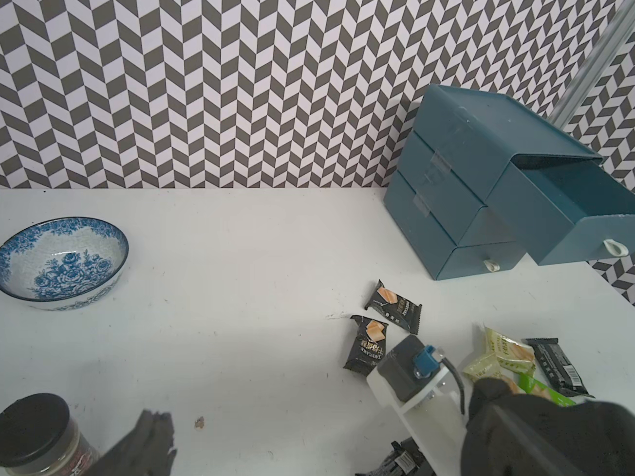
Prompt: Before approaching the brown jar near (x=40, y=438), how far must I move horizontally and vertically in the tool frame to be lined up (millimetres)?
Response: The sideways and vertical offset from the gripper's axis to the brown jar near (x=40, y=438) is 176 mm left and 124 mm down.

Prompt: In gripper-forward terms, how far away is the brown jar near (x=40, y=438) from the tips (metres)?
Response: Along the tool axis, the brown jar near (x=40, y=438) sits beyond the tool tip by 0.072 m.

